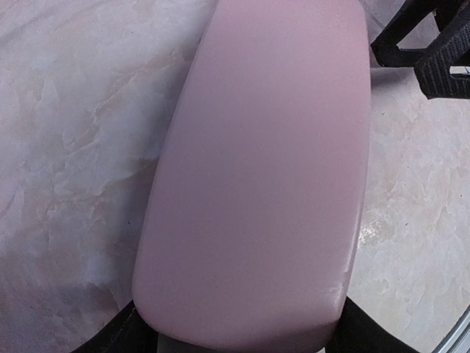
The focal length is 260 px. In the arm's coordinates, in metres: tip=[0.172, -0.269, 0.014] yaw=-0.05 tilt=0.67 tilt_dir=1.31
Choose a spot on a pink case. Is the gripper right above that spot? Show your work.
Pink case: pixel (247, 249)
Spot straight below the gripper: (238, 305)
Offset right in the picture ~ -0.001 m
Offset up in the picture ~ 0.025 m
Picture right, in the arm's axes = (cos(yaw), sin(yaw)) = (cos(-0.05), sin(-0.05)) = (0.999, -0.050)
Picture up, in the arm's axes = (-sin(yaw), cos(yaw)) = (0.050, 0.999)
Move = offset right * picture right + offset up * picture up = -0.001 * (0.999, -0.050) + 0.025 * (0.050, 0.999) = (0.000, 0.025) m
Goal = tip + move = (0.172, -0.269) + (0.000, 0.025) = (0.172, -0.244) m
Distance to move = sqrt(0.000**2 + 0.025**2) = 0.025 m
Lined up (within 0.02 m)? 0.025 >= 0.02, so no
